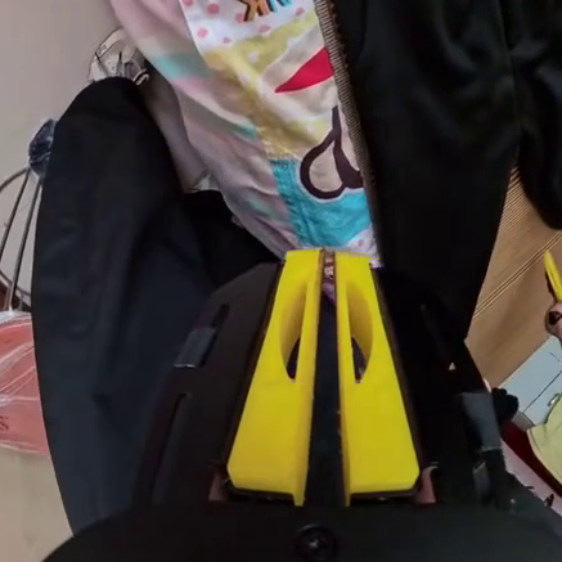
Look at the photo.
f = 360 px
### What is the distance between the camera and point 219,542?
about 5.1 centimeters

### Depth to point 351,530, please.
about 5.0 centimeters

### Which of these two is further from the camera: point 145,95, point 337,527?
point 145,95

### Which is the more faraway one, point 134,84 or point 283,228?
point 134,84

